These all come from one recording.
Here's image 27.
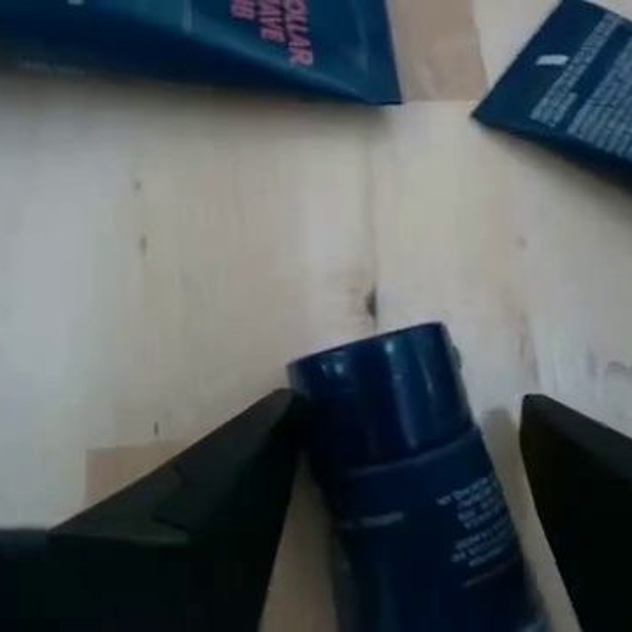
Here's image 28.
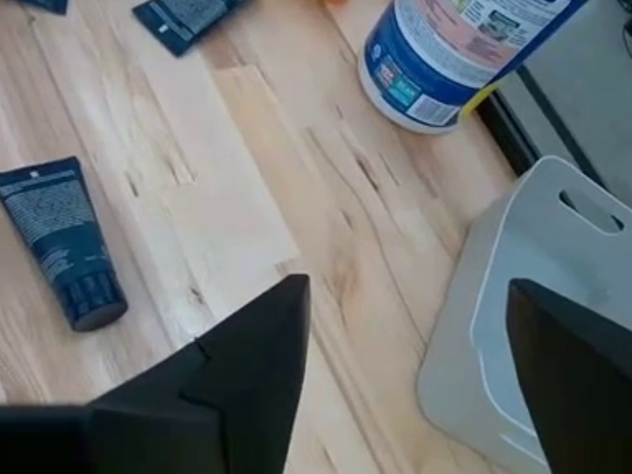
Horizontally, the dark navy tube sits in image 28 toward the left.
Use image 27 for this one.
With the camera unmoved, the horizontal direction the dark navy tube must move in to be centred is left.
